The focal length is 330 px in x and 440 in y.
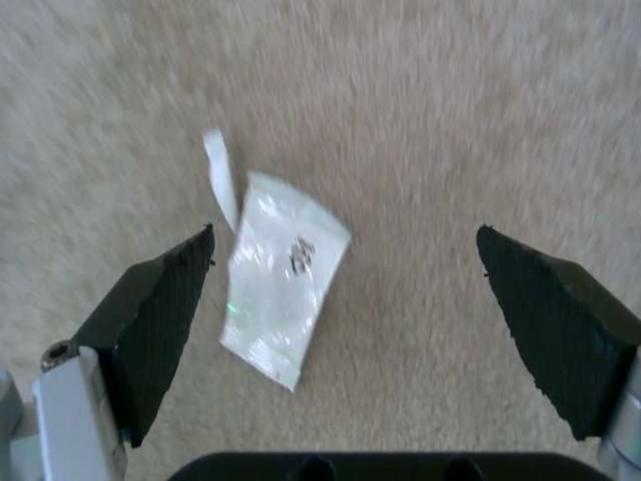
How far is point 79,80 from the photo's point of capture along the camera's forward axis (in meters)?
0.204

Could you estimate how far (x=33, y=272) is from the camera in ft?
0.645

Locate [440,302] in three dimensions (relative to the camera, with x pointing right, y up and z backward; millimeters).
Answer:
(68, -26, -180)

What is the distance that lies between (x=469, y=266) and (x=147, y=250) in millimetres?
191

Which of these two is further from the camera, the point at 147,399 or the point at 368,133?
the point at 368,133

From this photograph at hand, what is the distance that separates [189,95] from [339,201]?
0.350ft

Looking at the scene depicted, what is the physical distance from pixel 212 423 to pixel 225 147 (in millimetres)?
122

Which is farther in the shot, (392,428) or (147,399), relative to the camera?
(392,428)

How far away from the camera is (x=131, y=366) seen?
7.4cm

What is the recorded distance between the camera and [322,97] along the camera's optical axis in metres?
0.193

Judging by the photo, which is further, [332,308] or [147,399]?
[332,308]

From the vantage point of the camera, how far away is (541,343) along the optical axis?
0.090 m

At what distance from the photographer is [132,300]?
8.1 cm

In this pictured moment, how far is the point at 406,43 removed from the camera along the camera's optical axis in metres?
0.193

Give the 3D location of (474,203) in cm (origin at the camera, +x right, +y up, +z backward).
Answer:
(8.9, 1.6, -18.3)

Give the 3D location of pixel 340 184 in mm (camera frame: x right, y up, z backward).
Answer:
(12, 25, -188)

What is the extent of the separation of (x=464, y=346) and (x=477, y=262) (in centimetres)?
3.7

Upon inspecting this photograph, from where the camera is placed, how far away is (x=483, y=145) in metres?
0.185

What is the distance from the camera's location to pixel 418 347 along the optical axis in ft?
0.587

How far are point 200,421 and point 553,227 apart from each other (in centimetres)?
21.9

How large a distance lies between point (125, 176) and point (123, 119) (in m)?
0.028
